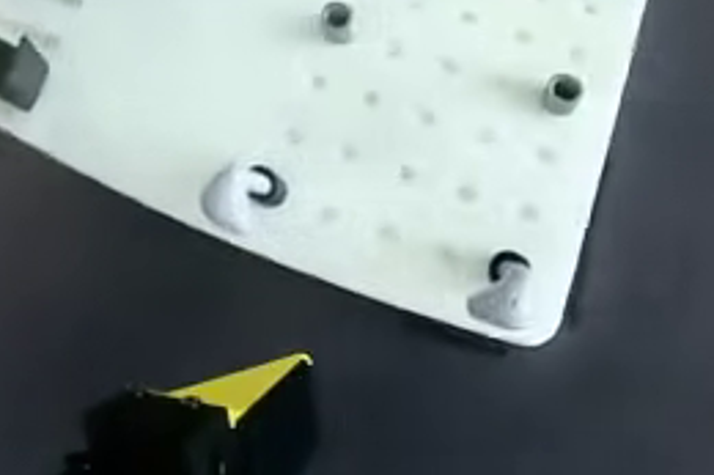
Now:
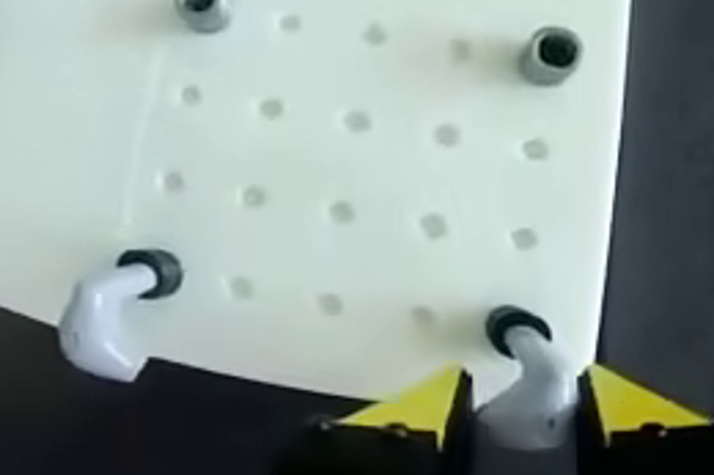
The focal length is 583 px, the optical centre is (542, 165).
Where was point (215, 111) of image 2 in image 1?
[332, 94]
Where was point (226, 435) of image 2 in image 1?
[285, 317]
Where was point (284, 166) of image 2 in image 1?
[374, 137]
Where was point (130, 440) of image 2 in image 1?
[207, 310]
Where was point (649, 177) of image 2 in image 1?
[627, 191]
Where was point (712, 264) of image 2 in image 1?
[669, 264]
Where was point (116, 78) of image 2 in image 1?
[267, 61]
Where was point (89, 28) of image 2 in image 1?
[251, 25]
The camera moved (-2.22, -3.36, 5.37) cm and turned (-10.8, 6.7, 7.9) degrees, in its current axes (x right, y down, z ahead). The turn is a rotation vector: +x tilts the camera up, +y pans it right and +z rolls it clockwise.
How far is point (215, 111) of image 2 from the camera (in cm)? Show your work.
Match in image 1: (332, 94)
Lens distortion: too large to triangulate
Depth ≈ 11.5 cm
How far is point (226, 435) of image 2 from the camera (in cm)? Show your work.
Match in image 1: (285, 317)
Lens distortion: too large to triangulate
Depth ≈ 10.9 cm
